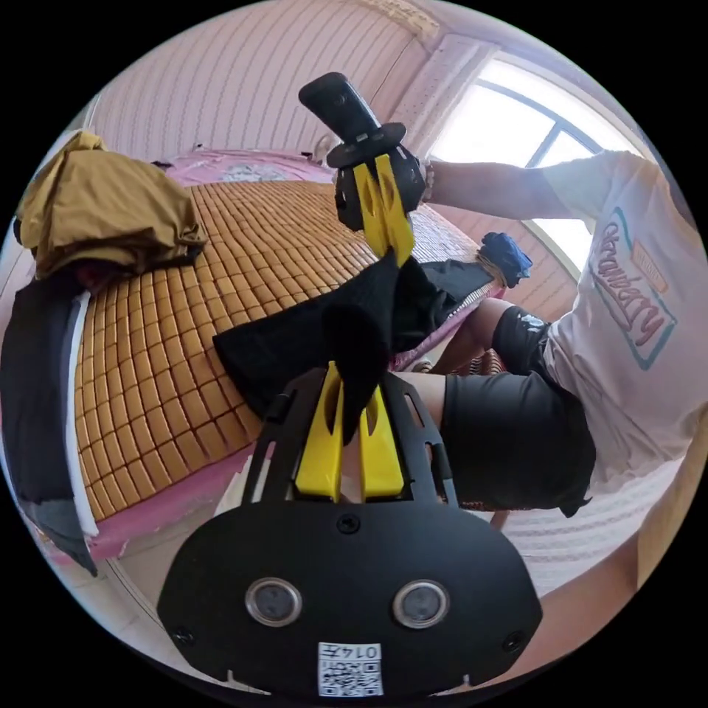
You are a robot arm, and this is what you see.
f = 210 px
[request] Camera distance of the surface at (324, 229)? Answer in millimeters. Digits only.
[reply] 464
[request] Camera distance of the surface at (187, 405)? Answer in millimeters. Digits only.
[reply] 173
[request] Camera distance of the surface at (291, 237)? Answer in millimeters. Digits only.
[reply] 389
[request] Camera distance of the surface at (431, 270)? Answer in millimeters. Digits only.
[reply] 557
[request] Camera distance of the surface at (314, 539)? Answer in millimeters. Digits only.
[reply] 41
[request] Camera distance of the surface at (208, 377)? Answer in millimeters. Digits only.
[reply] 196
